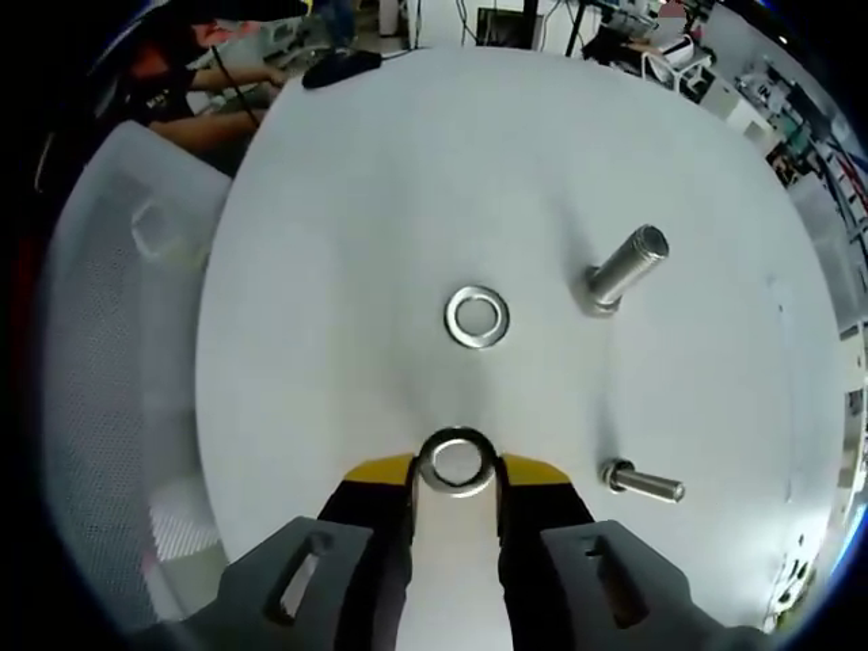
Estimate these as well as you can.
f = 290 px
the small washer at (471, 292) span across:
3.4 centimetres
the small washer at (471, 292) distance from lens:
15.9 centimetres
